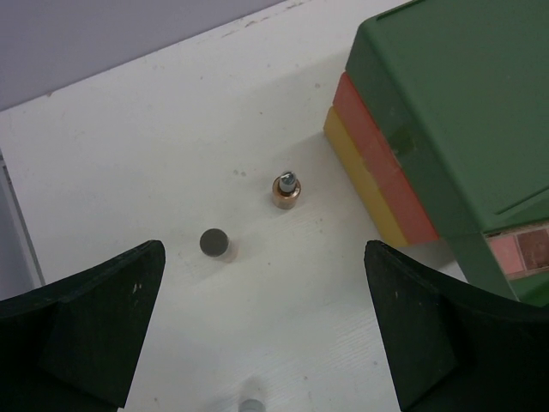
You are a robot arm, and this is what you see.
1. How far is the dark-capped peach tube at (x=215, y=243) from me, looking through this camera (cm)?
34.7 cm.
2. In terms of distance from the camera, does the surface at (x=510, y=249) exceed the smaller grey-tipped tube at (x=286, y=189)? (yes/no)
No.
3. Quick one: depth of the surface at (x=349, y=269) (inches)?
18.0 in.
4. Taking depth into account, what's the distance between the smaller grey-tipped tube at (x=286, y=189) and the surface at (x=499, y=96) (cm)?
22.1 cm.
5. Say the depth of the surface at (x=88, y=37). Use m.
0.449 m.
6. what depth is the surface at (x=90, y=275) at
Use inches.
4.0 in.
